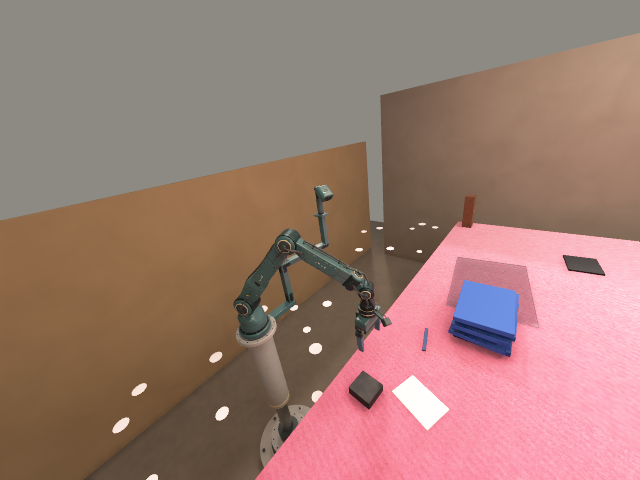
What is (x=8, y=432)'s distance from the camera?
1.127 m

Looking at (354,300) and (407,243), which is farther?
(407,243)

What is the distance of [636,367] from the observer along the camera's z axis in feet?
2.695

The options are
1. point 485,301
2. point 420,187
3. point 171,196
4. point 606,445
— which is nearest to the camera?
point 606,445

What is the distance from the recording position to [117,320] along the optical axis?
53.92 inches

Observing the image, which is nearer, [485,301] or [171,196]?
[485,301]

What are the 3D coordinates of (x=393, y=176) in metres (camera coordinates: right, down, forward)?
(0.874, -0.755, 2.788)

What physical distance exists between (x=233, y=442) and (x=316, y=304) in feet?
4.309

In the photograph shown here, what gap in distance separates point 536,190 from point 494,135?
1.940ft

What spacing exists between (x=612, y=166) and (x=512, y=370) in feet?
6.267

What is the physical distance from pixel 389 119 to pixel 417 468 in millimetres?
2778

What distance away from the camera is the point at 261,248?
2046 millimetres

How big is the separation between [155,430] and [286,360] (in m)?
0.950

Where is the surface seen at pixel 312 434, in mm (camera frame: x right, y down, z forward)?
(-25, 639, 770)

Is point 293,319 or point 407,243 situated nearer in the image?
point 293,319

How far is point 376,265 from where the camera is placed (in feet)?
10.101

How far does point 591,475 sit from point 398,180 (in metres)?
2.539

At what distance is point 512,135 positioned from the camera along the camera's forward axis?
6.466 feet

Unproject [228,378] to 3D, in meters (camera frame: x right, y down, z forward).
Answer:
(-0.727, 1.100, 1.862)

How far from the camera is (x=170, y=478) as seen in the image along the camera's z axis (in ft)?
4.371

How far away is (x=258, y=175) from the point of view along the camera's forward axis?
1897 mm

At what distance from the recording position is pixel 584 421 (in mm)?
705

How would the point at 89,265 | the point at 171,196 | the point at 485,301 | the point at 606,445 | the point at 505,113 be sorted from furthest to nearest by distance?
the point at 505,113 > the point at 171,196 > the point at 89,265 > the point at 485,301 > the point at 606,445
